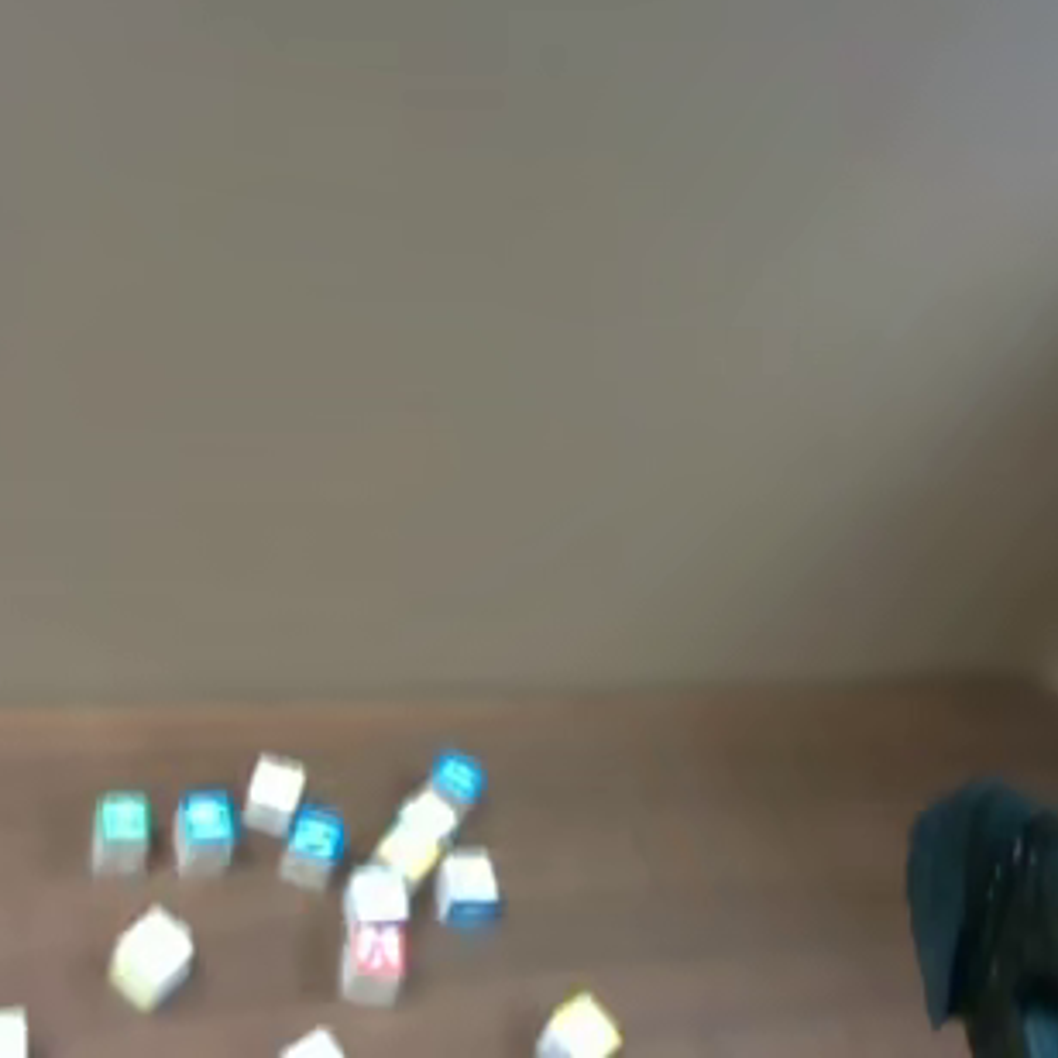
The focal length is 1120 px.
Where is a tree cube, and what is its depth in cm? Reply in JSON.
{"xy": [149, 966], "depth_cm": 58.8}
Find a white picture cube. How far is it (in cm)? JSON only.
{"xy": [472, 908], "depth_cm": 67.8}
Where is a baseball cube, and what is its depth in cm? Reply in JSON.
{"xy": [204, 812], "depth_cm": 67.6}
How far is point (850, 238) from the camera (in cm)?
71.1
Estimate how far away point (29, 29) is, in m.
0.507
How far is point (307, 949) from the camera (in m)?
0.651
